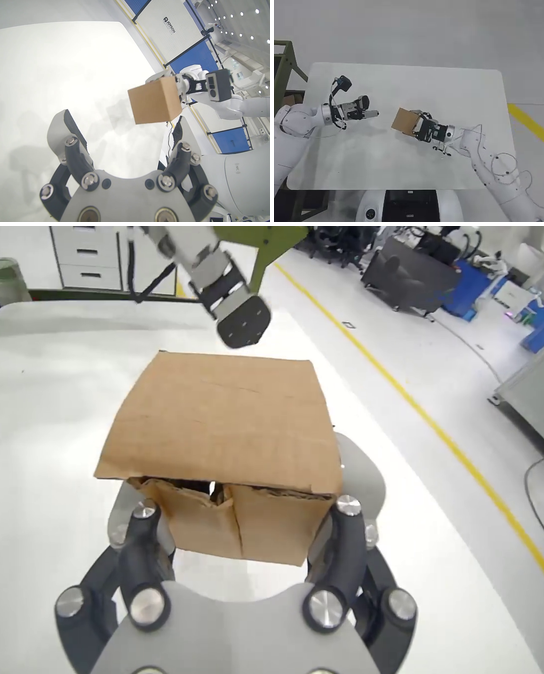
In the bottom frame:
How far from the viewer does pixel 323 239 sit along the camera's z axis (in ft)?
11.858

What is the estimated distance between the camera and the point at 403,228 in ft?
10.904

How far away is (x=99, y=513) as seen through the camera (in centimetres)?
21.7

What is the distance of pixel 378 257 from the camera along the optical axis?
132.44 inches

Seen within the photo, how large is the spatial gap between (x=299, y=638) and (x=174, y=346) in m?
0.444

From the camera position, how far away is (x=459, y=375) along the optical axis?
8.964 ft

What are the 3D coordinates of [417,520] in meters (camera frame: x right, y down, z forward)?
(0.197, 0.097, 0.339)

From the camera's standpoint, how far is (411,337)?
298.7 centimetres

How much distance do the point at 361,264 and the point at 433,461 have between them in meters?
4.252

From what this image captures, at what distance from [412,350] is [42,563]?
10.964ft

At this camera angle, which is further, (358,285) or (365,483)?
(358,285)

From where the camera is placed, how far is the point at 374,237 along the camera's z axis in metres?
3.667

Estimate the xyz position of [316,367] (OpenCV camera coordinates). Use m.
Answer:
(0.086, -0.167, 0.483)

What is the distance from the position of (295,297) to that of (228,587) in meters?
3.072

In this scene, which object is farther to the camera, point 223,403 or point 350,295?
point 350,295

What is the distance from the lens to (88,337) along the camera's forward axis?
0.343 metres

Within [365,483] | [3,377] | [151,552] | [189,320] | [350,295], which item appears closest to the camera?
[151,552]

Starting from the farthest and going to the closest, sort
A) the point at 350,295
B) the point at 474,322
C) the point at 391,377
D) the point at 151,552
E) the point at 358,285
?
the point at 474,322 → the point at 358,285 → the point at 350,295 → the point at 391,377 → the point at 151,552

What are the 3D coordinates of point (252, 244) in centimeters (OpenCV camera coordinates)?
(-4.0, -41.5, 44.8)

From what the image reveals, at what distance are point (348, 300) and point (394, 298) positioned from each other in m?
0.915

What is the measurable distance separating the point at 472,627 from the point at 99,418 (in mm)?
519

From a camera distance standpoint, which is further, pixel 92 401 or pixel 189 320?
pixel 189 320

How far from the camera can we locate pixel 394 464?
0.388m
